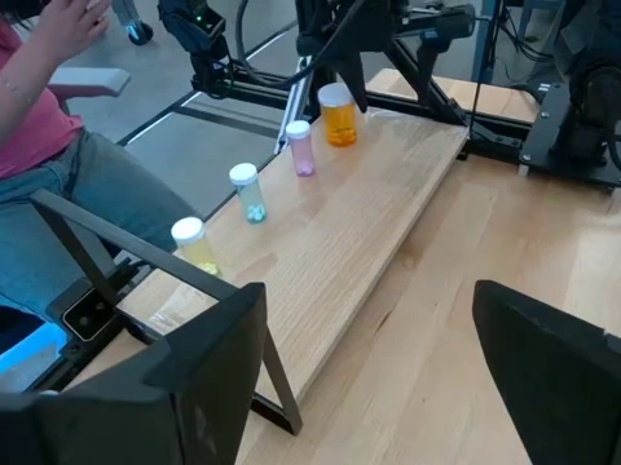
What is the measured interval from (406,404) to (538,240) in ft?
0.778

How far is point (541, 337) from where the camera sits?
0.254ft

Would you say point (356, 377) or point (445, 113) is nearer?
point (356, 377)

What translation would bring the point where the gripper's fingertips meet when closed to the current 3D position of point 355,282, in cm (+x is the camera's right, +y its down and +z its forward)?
(2.3, 2.7, 27.2)

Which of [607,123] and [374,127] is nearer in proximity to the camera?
[607,123]

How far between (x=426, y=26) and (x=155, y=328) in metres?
0.379

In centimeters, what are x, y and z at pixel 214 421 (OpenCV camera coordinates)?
(-1.6, 3.2, 7.1)

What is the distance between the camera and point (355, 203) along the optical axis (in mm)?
453

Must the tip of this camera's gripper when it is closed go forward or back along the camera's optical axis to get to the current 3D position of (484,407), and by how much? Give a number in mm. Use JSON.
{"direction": "forward", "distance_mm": 220}

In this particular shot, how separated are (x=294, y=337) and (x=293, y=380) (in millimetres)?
37

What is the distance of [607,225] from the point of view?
1.428 ft

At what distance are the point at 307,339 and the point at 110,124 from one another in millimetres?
2697

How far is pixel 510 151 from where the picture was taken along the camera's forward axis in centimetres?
52.3

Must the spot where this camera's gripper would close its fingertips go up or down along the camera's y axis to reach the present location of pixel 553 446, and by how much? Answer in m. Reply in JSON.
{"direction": "down", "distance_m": 0.022}

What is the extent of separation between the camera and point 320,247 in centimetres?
41.5

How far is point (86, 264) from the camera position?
361 millimetres

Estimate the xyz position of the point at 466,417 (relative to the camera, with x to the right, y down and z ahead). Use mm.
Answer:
(126, 150, 325)

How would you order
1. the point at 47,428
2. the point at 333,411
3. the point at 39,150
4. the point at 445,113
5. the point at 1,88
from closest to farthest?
the point at 47,428
the point at 333,411
the point at 445,113
the point at 1,88
the point at 39,150

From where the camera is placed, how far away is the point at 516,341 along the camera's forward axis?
86mm

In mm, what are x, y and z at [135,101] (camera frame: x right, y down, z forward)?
(-1146, -865, 2808)

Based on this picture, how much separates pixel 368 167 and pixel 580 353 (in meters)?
0.440

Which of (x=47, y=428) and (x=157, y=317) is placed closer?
(x=47, y=428)

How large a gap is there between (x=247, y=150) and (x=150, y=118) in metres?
0.807

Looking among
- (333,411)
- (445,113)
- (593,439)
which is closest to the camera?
(593,439)

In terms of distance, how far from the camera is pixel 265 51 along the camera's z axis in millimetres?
2580

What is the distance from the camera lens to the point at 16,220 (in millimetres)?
656

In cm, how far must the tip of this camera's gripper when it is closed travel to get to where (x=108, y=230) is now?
20.8
